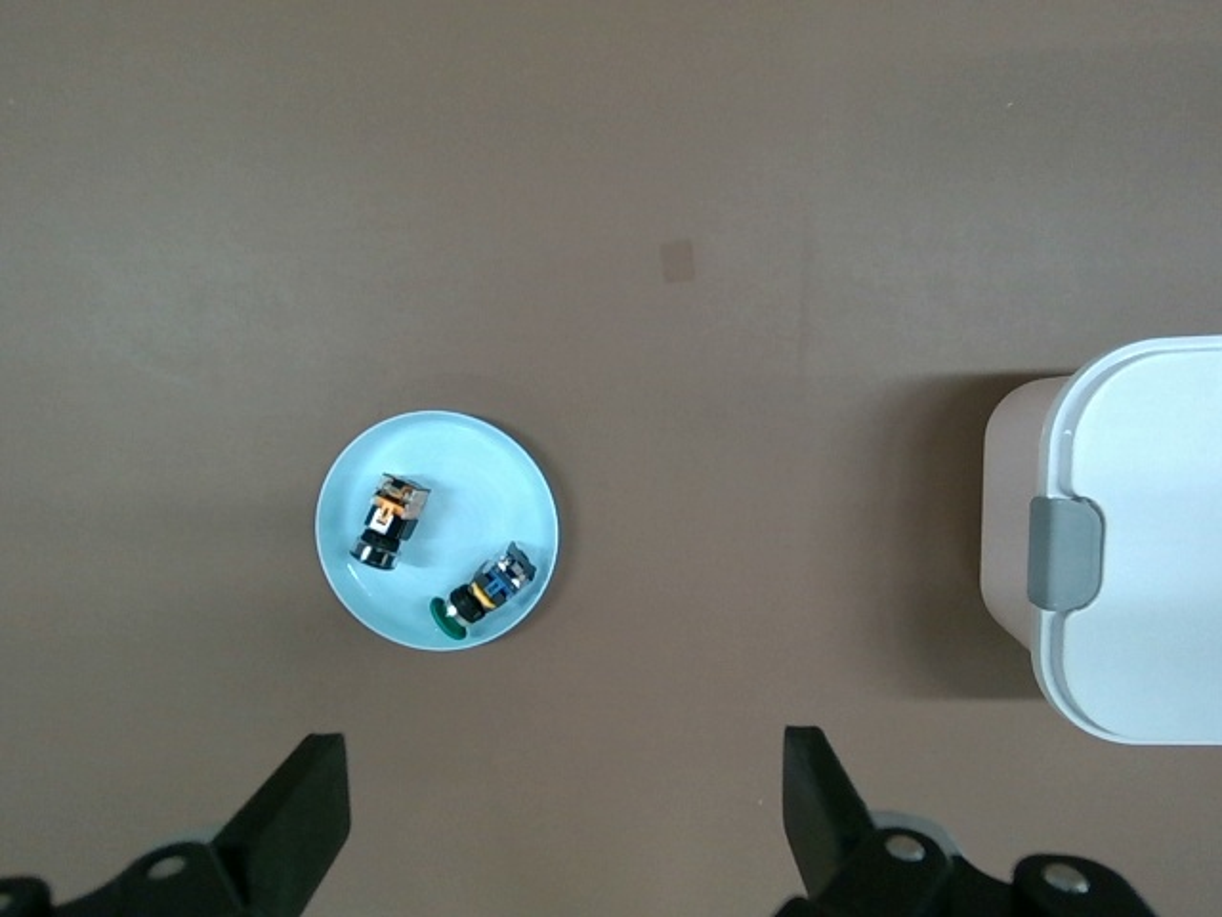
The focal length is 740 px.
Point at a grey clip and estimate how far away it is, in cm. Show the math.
Pixel: (1066, 554)
Opposite edges: (1063, 612), (1068, 497)
Span in pixels = sqrt((1068 - 1063)**2 + (612 - 497)**2) = 115 px
True span ~ 6.5 cm
Depth = focal length * true span / span in pixels = 740 * 6.5 / 115 = 41.8 cm
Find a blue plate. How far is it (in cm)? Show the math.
Pixel: (430, 461)
Opposite edges: (316, 531), (560, 531)
Span in pixels = 560 - 316 = 244 px
True span ~ 18.7 cm
Depth = focal length * true span / span in pixels = 740 * 18.7 / 244 = 56.7 cm
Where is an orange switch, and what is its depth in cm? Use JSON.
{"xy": [392, 520], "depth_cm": 53.9}
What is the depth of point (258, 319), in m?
0.561
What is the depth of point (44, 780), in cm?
60.9
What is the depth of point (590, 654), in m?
0.586
